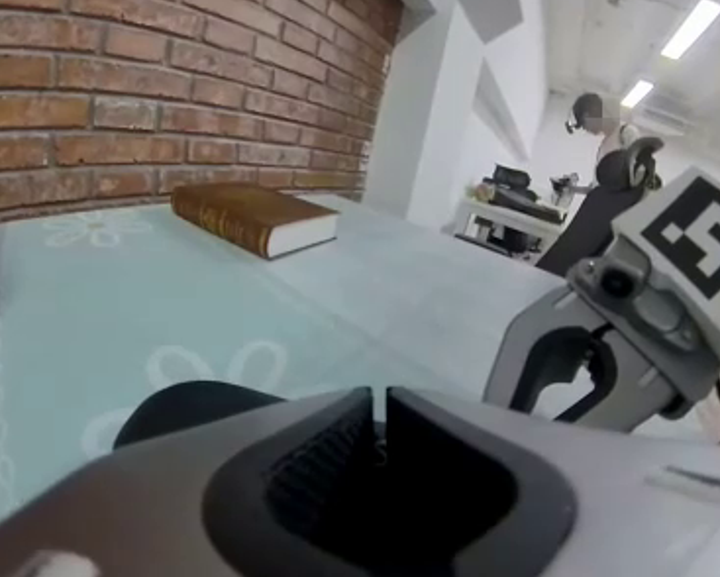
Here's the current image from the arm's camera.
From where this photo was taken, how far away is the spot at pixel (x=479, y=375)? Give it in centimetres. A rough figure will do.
24 centimeters
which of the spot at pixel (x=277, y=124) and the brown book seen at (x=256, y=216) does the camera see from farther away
The spot at pixel (x=277, y=124)
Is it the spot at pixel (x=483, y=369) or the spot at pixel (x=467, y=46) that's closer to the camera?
The spot at pixel (x=483, y=369)
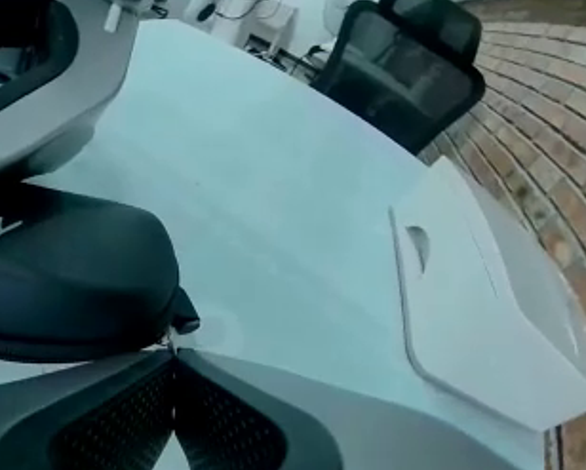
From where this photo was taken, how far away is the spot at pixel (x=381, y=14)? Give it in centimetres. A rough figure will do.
84 centimeters
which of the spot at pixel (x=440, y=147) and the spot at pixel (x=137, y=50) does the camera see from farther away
The spot at pixel (x=440, y=147)
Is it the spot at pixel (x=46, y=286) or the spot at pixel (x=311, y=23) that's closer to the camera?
The spot at pixel (x=46, y=286)
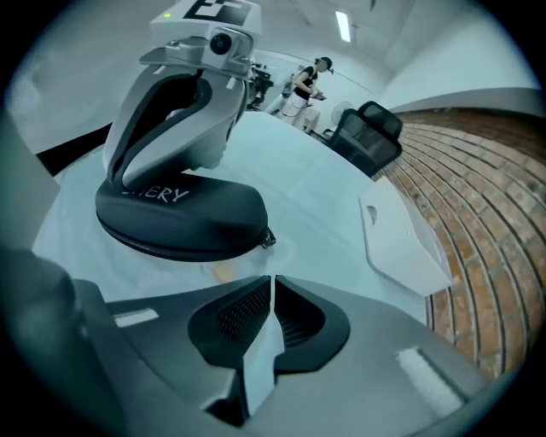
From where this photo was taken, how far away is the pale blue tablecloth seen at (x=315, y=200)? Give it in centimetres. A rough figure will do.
22 centimeters
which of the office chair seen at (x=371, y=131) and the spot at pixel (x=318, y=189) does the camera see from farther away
The office chair seen at (x=371, y=131)
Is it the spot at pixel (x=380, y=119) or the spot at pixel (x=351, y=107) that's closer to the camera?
The spot at pixel (x=380, y=119)
